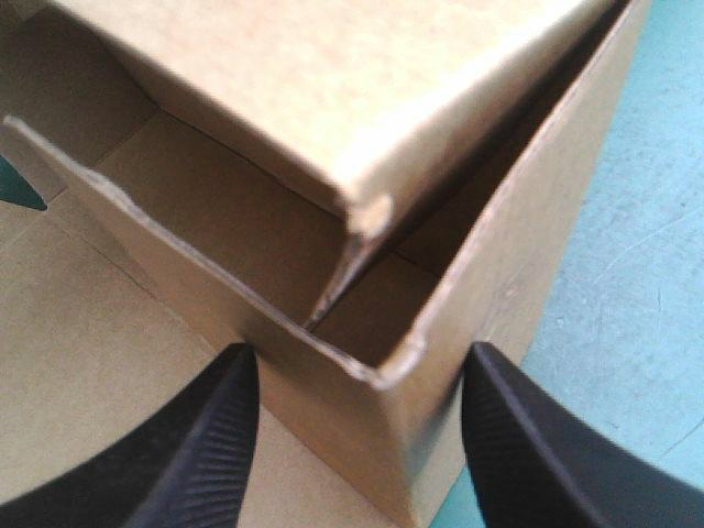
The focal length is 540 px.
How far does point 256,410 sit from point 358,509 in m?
0.133

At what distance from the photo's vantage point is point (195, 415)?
88 mm

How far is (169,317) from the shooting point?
0.930 ft

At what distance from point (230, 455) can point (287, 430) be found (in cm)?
15.1

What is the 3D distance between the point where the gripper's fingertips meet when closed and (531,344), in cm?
15.9

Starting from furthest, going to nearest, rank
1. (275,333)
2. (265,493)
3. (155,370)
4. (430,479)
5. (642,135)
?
(642,135) → (155,370) → (265,493) → (430,479) → (275,333)

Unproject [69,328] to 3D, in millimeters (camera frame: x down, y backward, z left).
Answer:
(48, -291, 149)

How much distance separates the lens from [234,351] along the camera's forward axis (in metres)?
0.112

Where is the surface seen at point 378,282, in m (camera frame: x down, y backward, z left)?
(0.022, -0.268, -0.014)

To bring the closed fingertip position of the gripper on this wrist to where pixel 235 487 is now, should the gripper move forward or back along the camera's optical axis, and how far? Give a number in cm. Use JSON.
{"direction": "back", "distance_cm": 1.9}

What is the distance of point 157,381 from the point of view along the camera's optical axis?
26.8cm

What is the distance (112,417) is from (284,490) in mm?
94

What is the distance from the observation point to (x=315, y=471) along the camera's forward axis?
0.235 meters

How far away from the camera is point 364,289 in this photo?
0.878 ft

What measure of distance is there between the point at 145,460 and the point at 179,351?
0.207 meters

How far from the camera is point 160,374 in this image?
0.883 ft

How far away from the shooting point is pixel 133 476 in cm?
7.1

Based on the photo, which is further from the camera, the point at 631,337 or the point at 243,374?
the point at 631,337

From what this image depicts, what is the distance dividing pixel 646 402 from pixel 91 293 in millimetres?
279

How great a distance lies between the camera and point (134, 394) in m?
0.267

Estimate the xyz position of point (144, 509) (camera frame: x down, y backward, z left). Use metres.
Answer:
(0.031, -0.063, 0.024)

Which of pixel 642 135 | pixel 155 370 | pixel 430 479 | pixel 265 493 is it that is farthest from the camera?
pixel 642 135

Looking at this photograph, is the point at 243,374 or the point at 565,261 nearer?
the point at 243,374

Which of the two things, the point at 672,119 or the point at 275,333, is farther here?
the point at 672,119

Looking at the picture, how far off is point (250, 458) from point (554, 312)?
0.191 meters

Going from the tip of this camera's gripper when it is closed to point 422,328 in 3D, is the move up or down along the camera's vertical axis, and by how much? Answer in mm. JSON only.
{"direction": "up", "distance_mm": 19}

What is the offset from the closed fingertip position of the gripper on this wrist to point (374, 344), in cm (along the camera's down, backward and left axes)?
(1.8, -13.2, -1.0)
